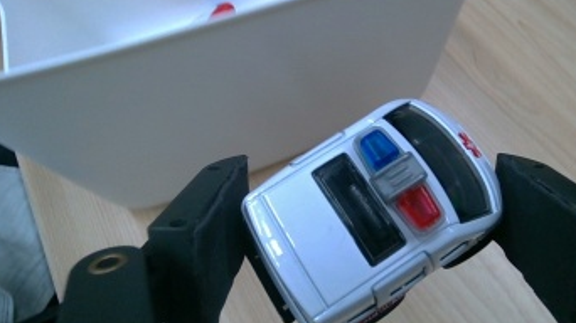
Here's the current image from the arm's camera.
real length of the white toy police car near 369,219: 54 millimeters
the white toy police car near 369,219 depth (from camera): 78 millimeters
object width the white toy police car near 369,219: 36 millimeters
